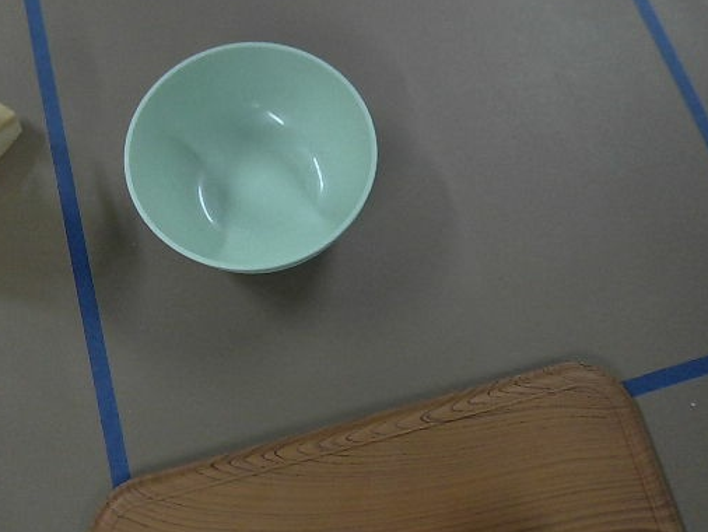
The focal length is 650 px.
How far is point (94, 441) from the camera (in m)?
0.364
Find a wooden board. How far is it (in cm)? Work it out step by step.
Location: (517, 486)
Edge pixels: (121, 487), (665, 487)
Apparent span = 665 - 121 = 544 px
True span ≈ 29.2 cm
Depth = focal length × true span / apparent span = 650 × 29.2 / 544 = 34.9 cm
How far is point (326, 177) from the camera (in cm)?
39.1
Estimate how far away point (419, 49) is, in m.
0.434
